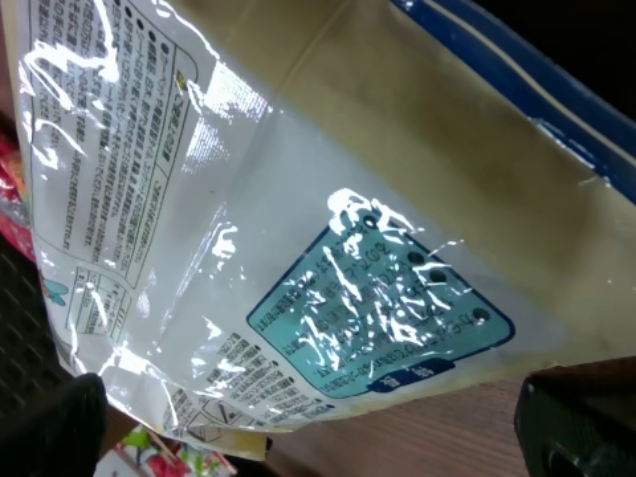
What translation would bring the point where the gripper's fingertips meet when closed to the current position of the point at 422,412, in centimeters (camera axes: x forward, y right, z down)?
(4.4, 3.5, 2.2)

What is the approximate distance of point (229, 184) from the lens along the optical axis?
0.260 feet

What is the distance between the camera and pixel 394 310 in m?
0.078

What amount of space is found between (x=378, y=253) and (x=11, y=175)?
271mm

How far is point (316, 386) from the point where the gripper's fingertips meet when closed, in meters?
0.015

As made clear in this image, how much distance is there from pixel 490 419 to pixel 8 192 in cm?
28.7

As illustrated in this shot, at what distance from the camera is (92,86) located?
8.1 centimetres

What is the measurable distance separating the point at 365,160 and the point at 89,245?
0.304ft

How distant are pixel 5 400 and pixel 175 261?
54.7 cm

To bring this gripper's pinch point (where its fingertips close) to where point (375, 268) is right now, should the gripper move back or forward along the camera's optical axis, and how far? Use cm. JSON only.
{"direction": "back", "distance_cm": 2.1}

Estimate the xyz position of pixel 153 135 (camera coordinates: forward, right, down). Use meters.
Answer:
(0.081, -0.031, -0.020)

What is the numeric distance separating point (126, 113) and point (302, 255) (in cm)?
4.3

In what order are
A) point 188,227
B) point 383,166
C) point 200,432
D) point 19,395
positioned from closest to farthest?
1. point 383,166
2. point 188,227
3. point 200,432
4. point 19,395

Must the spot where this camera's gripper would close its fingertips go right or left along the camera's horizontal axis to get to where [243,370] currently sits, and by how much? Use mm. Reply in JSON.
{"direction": "left", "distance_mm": 20}

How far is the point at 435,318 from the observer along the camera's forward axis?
7.4cm

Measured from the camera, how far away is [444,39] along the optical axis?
55 mm

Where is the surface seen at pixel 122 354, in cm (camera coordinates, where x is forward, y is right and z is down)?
(15.3, -7.0, 4.2)

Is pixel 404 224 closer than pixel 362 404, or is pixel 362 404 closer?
pixel 404 224

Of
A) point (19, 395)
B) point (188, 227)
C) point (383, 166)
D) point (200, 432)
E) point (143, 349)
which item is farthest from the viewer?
point (19, 395)

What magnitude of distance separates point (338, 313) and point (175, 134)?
0.151 feet

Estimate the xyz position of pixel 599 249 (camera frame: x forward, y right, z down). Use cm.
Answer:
(5.7, 3.7, 0.2)

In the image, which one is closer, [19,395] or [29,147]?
[29,147]

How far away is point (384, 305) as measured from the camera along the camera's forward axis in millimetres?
78

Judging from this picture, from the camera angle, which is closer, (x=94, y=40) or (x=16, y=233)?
(x=94, y=40)

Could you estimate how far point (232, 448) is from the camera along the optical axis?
0.599 feet

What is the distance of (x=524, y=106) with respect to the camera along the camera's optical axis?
54 mm

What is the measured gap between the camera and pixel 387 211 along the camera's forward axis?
65 millimetres
